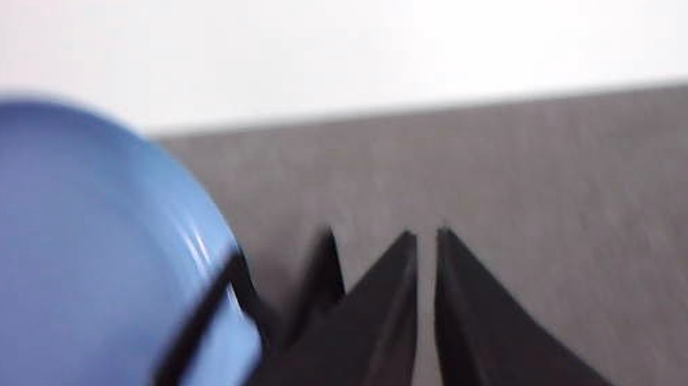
**Question:** right of the claw: the blue plate at (x=83, y=257)? Return a boolean.
**Answer:** false

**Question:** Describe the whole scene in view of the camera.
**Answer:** A round, smooth blue object that looks like a plate or shallow dish sits on a grey-brown surface, partly cut off by the edge of the photo. Dark, pointed gripper parts reach in from the bottom, and a bright white area lies beyond the surface. The picture is quite blurry.

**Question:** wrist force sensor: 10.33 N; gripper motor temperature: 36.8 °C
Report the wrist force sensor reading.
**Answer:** The wrist force sensor reads 10.33 N.

**Question:** In the wrist camera, up or down from the end effector centerline, how far is the blue plate at (x=83, y=257)? No need to be exact. Use a full sentence.
**Answer:** The vertical component of the blue plate at (x=83, y=257)'s offset from the gripper axis, in the wrist image, is 0.12 m down.

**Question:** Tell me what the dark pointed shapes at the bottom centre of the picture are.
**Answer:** They appear to be the fingers of the gripper.

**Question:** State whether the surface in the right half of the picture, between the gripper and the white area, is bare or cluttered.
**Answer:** Bare.

**Question:** My fingers vs the point at (x=199, y=324): how far apart, left to right? No need to be exact. Use a full sentence.
**Answer:** The side-to-side move that centers the gripper on the point at (x=199, y=324) is 0.11 m to the left.

